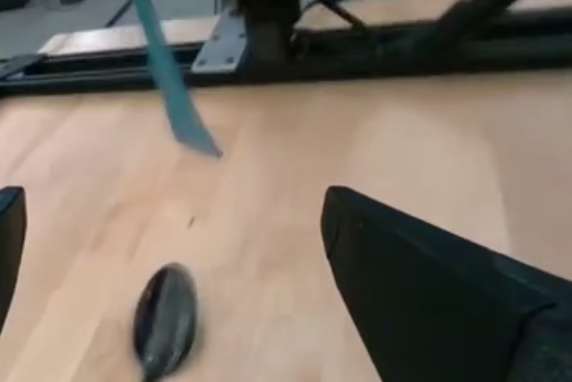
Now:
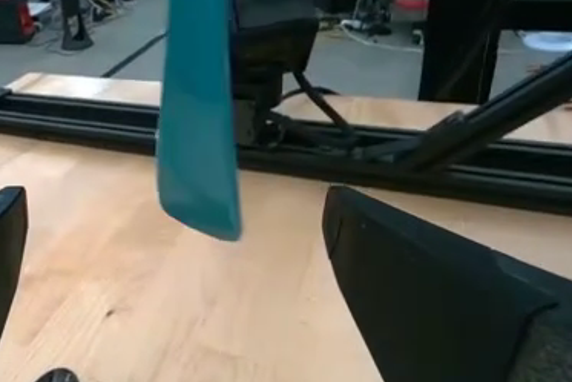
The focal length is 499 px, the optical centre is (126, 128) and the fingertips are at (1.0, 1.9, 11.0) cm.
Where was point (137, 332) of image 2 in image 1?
[218, 230]
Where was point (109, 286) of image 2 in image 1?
[184, 202]
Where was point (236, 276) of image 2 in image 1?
[292, 173]
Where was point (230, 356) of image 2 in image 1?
[303, 230]
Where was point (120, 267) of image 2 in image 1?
[189, 186]
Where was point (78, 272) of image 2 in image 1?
[155, 196]
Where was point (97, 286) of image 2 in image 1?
[174, 203]
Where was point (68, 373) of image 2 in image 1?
[177, 265]
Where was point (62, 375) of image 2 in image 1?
[172, 267]
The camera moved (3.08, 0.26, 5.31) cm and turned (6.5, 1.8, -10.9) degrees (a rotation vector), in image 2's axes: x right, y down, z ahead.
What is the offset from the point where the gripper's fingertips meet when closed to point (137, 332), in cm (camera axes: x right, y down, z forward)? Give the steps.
Match in image 1: (218, 230)
Lens distortion: small
With the camera's turn undone = (218, 230) rotated by (-6.5, -1.8, 10.9) degrees = (178, 304)
Parallax in x = 178 − 137 = 41 px
Pixels from centre = 178 − 126 = 52 px
Depth = (focal length × move right − pixels from centre × move ahead) / parallax = (499 × 3.08 − 52 × 5.31) / 41 = (1536.92 − 276.12) / 41 = 1260.8 / 41 = 30.8 cm
Right of the camera = (x − centre x) × depth / focal length = (137 − 126) × 30.8 / 499 = 0.7 cm
Down from the camera = (y − centre y) × depth / focal length = (332 − 128) × 30.8 / 499 = 12.6 cm
From the fingertips = (right, down, depth) − fingertips = (0.7, 12.6, 30.8) − (1.0, 1.9, 11.0) = (-0.3, 10.7, 19.8) cm
Is that point where the fingertips would close? no
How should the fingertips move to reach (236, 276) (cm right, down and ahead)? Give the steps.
Match in image 1: (292, 173)
Lens distortion: small
With the camera's turn undone = (292, 173) rotated by (-6.5, -1.8, 10.9) degrees = (261, 260)
Parallax in x = 261 − 236 = 25 px
Pixels from centre = 261 − 126 = 135 px
Depth = (focal length × move right − pixels from centre × move ahead) / parallax = (499 × 3.08 − 135 × 5.31) / 25 = (1536.92 − 716.85) / 25 = 820.07 / 25 = 32.8 cm
Right of the camera = (x − centre x) × depth / focal length = (236 − 126) × 32.8 / 499 = 7.2 cm
Down from the camera = (y − centre y) × depth / focal length = (276 − 128) × 32.8 / 499 = 9.7 cm
From the fingertips = (right, down, depth) − fingertips = (7.2, 9.7, 32.8) − (1.0, 1.9, 11.0) = (6.2, 7.8, 21.8) cm
Is that point where the fingertips would close? no
